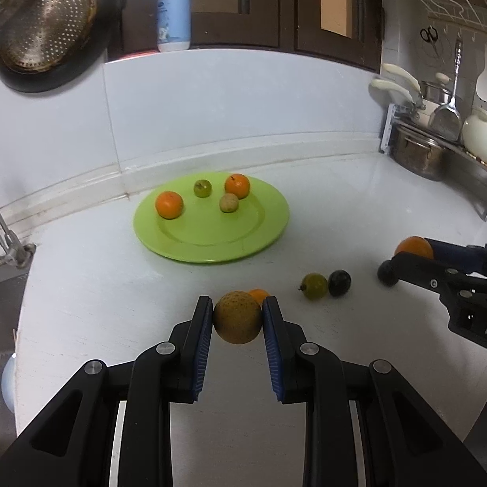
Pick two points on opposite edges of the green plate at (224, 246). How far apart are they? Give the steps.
Actual span: about 21.6 cm
Opposite edges: (133, 215), (289, 220)
Span in the image = sqrt((289 - 133)^2 + (220 - 215)^2) = 156 px
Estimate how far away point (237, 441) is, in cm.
13.6
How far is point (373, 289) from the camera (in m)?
0.245
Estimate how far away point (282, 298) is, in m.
0.241
